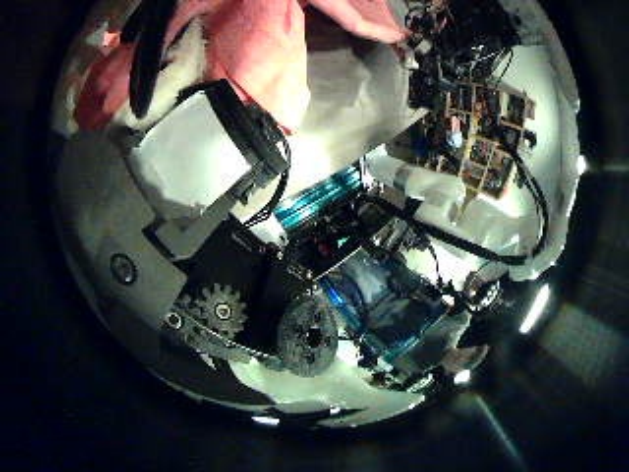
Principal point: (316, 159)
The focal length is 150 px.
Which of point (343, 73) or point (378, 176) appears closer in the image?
point (343, 73)

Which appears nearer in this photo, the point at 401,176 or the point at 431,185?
the point at 431,185

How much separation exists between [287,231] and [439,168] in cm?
261.6

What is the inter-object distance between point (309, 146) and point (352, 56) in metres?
0.21

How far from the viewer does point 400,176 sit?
15.78 inches

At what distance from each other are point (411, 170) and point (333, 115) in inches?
11.32

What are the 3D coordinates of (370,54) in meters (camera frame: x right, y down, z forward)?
(0.120, -0.235, 0.277)

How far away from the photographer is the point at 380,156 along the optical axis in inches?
19.17

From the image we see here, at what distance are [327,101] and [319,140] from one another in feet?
0.25

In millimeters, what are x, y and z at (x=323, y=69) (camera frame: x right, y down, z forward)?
(11, -160, 242)

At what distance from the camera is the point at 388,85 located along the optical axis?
1.094 ft

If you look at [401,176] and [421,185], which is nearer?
[421,185]

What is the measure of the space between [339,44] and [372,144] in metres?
0.25

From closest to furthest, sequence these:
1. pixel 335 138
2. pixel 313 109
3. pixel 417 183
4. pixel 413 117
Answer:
pixel 313 109, pixel 335 138, pixel 417 183, pixel 413 117

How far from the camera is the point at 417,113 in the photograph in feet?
1.47

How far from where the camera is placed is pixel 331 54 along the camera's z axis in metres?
0.24

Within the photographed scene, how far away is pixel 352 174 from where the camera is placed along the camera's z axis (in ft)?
1.64

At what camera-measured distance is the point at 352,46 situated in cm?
25.1

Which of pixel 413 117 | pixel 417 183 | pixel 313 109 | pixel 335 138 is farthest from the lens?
pixel 413 117

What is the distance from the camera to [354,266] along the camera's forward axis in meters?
0.65

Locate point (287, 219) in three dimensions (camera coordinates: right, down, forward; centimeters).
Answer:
(-8.6, 17.7, 41.7)

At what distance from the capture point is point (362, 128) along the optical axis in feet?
1.10

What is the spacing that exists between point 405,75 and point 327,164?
0.35 meters
